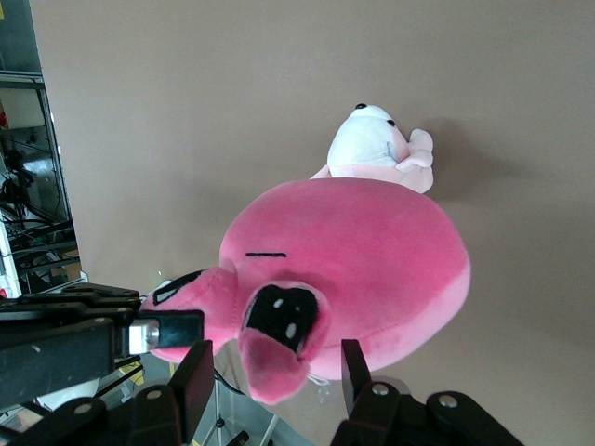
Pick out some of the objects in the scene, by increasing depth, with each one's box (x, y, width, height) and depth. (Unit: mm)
- pink plush toy: [144, 178, 325, 226], 202 mm
- white plush toy: [312, 104, 121, 89], 430 mm

